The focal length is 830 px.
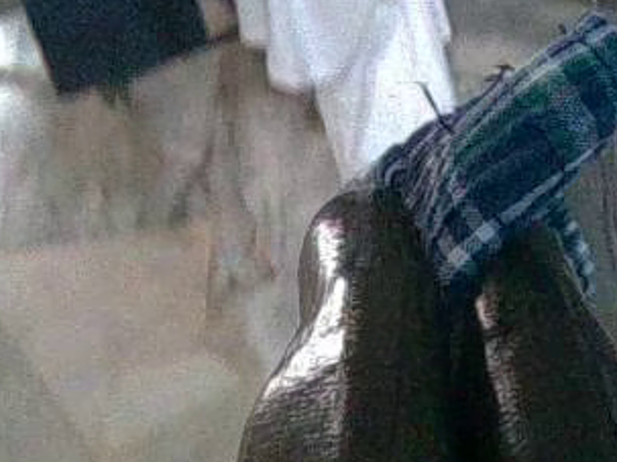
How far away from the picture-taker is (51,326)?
3.199ft

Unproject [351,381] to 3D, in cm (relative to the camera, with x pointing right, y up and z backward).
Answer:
(0.3, -1.1, -6.4)

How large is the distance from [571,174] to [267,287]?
2.915 ft

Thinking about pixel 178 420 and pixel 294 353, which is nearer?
pixel 294 353

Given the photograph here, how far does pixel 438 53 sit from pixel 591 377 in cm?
82.4

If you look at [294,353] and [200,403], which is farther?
[200,403]

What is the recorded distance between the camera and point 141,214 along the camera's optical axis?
107.4 centimetres

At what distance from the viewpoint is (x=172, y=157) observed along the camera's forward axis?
1135 mm

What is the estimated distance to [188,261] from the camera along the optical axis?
3.301 feet

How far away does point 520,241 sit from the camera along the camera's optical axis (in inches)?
2.93

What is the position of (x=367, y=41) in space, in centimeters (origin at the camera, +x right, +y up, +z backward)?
(6.1, 19.6, -83.9)

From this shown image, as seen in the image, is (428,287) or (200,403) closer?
(428,287)

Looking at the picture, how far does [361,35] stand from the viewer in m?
0.833

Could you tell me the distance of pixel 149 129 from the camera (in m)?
1.183

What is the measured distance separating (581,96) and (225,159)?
1.054 m

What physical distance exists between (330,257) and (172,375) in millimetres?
854

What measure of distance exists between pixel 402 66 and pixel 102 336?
1.477 ft

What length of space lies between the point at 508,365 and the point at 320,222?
0.089ft

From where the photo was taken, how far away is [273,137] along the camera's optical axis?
3.693ft

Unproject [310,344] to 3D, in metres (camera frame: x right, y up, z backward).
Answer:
(0.000, -0.009, -0.069)

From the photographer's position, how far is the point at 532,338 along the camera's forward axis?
66 millimetres
